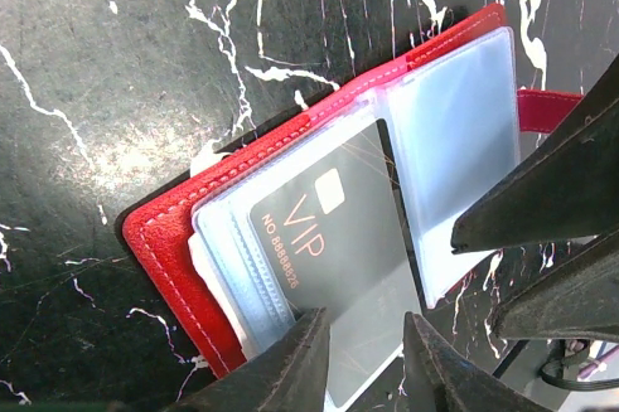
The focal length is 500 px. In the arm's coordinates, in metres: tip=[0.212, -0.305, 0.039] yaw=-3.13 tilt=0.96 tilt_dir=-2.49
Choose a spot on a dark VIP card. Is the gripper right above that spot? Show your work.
Dark VIP card: at (327, 227)
Going straight down, the gripper lands at: (333, 309)
Offset right in the picture ≈ -0.002 m
Offset up in the picture ≈ 0.027 m
Picture right, in the arm's axes = (cos(yaw), sin(yaw)) = (cos(-3.13), sin(-3.13)) = (-1.000, -0.012)
Picture up, in the arm's axes = (-sin(yaw), cos(yaw)) = (0.012, -1.000)
Move = offset right * picture right + offset up * picture up = -0.002 * (-1.000, -0.012) + 0.027 * (0.012, -1.000) = (0.002, -0.027) m
Goal = tip + move = (0.212, -0.305) + (0.002, -0.027) = (0.214, -0.332) m
Length of the move = sqrt(0.002^2 + (-0.027)^2) = 0.027 m
Lined up (within 0.02 m)? 0.027 >= 0.02, so no
